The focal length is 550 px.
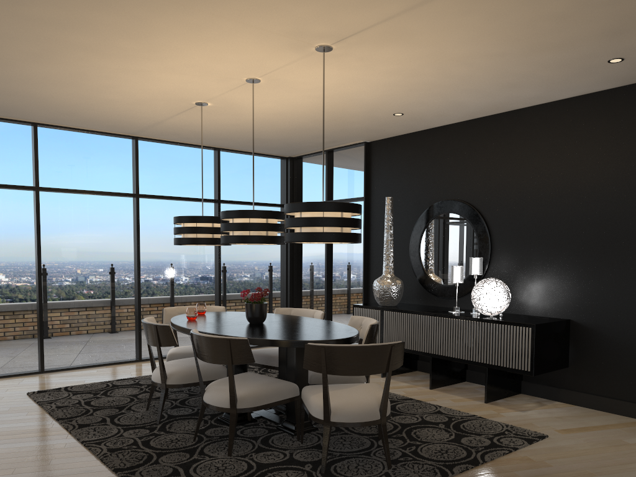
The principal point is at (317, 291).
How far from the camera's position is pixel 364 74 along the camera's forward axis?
4274 mm

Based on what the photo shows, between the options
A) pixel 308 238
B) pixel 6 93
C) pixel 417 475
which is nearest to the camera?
pixel 417 475

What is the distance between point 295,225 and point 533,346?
2344 mm

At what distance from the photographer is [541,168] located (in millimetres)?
5081

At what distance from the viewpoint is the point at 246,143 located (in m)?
6.95

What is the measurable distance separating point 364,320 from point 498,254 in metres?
1.73

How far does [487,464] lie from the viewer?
11.5 ft

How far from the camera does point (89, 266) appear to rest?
638 cm

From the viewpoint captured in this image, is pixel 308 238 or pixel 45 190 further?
pixel 45 190

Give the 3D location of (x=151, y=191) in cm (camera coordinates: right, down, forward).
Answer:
(-206, -123, 678)

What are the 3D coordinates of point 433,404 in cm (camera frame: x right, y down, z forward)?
(104, 102, 493)

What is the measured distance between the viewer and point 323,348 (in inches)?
128

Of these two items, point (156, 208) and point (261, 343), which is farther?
point (156, 208)

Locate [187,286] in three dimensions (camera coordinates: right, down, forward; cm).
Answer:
(-170, -7, 714)

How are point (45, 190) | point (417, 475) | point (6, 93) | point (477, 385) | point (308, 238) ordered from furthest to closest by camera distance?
point (45, 190), point (477, 385), point (6, 93), point (308, 238), point (417, 475)

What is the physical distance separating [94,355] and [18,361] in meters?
0.79

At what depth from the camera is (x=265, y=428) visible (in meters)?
4.15

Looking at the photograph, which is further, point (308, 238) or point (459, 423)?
point (459, 423)

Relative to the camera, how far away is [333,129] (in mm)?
6162

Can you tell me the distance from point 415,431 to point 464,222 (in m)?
2.54

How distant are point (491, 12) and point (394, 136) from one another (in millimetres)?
3340

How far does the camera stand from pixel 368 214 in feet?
22.6

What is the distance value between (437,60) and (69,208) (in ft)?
14.3
